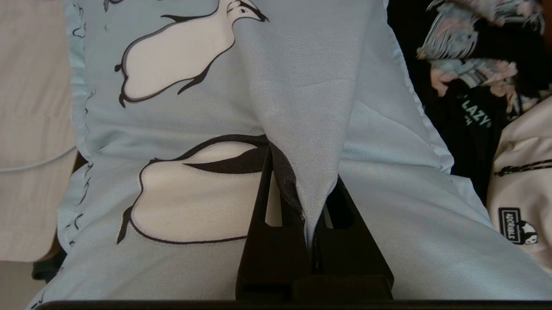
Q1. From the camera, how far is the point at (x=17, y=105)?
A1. 0.327 m

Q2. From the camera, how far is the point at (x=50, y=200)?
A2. 0.314 m

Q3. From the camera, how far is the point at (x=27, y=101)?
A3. 0.331 m

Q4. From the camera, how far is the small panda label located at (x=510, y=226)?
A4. 0.361 m

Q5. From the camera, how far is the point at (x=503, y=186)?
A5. 0.365 m

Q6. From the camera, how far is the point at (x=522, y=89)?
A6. 0.382 m

